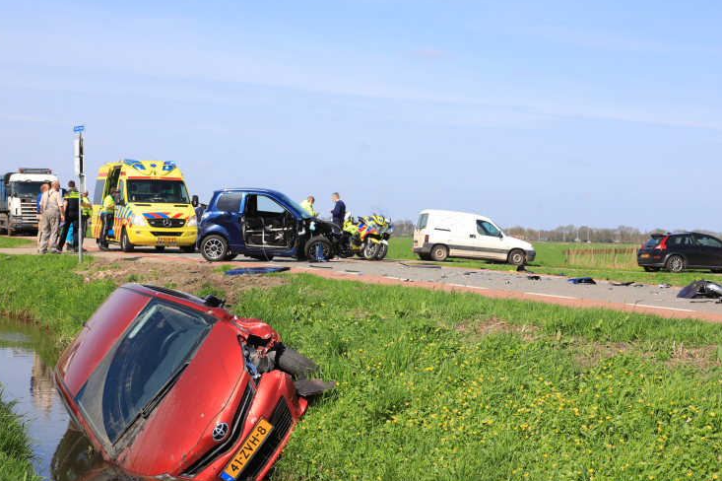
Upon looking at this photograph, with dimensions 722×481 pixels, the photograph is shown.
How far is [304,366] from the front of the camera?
6.30m

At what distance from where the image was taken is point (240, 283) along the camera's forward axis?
11773 mm

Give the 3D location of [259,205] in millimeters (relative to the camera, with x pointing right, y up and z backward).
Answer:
(-2728, 940, -17938)

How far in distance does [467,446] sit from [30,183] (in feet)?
114

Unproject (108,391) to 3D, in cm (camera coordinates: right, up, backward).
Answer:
(-212, -127, -564)

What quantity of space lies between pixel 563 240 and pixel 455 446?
48.6m

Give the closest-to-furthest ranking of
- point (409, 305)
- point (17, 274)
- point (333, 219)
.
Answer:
point (409, 305)
point (17, 274)
point (333, 219)

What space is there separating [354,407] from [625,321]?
373cm

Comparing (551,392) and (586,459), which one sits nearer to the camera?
(586,459)

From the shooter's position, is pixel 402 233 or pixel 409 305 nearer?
pixel 409 305

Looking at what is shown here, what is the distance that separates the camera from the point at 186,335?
5411 mm

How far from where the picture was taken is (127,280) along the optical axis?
14095mm

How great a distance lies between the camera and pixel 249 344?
548cm

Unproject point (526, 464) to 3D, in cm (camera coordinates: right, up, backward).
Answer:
(123, -167, -497)

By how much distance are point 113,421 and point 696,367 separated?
5347 mm

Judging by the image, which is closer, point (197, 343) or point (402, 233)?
point (197, 343)

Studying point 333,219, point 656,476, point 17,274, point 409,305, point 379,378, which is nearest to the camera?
point 656,476

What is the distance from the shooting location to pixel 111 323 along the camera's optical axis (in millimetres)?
6276

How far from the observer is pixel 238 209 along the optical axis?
17900 millimetres

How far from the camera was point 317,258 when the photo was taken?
1796cm

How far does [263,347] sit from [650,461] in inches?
121

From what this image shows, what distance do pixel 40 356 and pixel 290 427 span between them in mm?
6632

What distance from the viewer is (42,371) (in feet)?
31.5
